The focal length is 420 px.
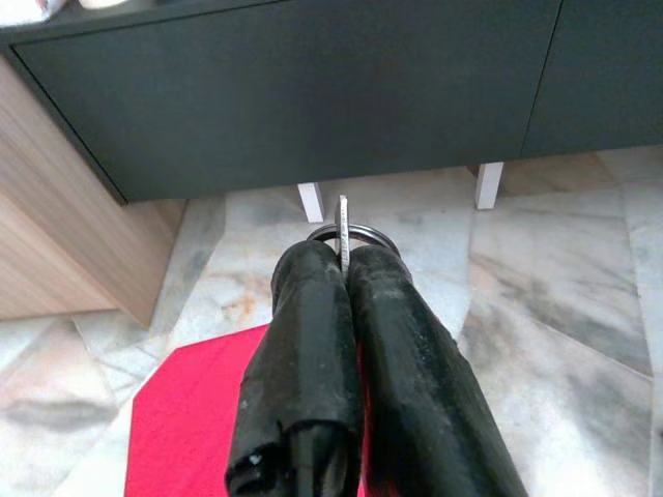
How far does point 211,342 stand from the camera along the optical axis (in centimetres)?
35.6

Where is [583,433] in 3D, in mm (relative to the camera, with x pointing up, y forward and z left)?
(-300, 660, -404)

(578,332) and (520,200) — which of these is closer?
(578,332)

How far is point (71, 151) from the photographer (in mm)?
727

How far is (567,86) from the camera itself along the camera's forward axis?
2.111ft

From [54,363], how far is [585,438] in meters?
1.019

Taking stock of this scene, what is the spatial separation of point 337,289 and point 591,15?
2.251ft

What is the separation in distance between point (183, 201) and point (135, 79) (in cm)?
51.3

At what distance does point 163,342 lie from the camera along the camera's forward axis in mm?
880

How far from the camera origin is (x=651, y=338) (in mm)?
741

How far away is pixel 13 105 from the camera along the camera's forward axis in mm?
620

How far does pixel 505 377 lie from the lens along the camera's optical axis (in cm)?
73.3

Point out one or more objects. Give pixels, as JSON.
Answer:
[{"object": "key ring", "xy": [350, 233]}]

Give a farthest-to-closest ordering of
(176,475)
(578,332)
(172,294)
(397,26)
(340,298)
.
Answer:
(172,294) → (578,332) → (397,26) → (176,475) → (340,298)

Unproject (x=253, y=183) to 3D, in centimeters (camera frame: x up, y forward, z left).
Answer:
(11.7, 79.8, 14.7)

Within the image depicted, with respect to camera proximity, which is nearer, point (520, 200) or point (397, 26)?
point (397, 26)

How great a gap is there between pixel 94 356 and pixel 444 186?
2.899 ft

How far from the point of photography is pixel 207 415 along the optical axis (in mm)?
315
